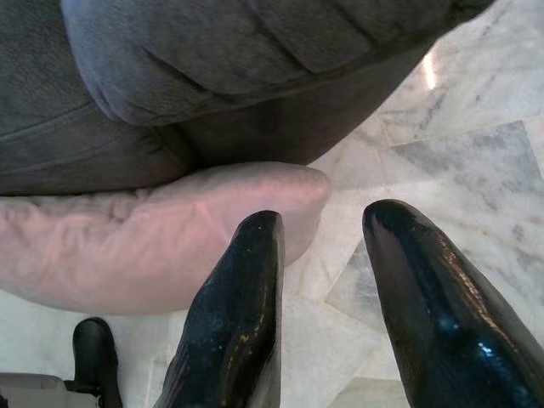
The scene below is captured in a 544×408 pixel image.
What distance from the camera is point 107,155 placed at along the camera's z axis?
31.0 centimetres

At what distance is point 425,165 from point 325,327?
0.384 m

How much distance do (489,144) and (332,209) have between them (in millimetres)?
358

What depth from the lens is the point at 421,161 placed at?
2.315ft

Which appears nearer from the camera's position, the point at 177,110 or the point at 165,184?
the point at 177,110

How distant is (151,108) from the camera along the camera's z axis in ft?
0.677

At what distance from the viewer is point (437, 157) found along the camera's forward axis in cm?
70.7

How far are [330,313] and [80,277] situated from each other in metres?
0.455

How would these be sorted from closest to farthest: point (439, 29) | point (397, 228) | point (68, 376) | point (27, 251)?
point (397, 228) → point (439, 29) → point (27, 251) → point (68, 376)

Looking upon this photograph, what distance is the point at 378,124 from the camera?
28.08 inches

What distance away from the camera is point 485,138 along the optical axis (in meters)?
0.713

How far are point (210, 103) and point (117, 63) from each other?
0.054m

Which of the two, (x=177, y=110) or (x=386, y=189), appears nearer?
(x=177, y=110)

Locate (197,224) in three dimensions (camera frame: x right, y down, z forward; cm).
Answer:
(-7.8, 2.8, 36.2)

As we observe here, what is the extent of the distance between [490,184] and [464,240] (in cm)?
13.2

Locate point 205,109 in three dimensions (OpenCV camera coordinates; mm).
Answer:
(-40, -54, 208)

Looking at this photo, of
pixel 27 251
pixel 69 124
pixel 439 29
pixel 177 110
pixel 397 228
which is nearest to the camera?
pixel 397 228

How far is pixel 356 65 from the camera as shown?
7.26 inches

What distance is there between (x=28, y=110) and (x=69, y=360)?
0.566 metres

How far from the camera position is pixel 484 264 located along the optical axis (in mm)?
687

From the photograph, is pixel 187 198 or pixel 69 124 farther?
pixel 187 198

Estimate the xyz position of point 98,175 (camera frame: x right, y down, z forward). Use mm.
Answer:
(-171, -22, 337)

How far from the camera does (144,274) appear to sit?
0.379m
